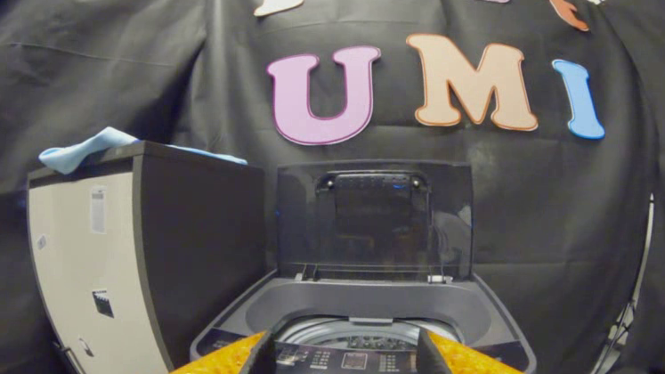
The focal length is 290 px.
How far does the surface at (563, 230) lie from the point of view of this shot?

617 mm.

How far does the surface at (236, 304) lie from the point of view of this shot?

365 mm.

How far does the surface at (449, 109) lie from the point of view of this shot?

686 mm.

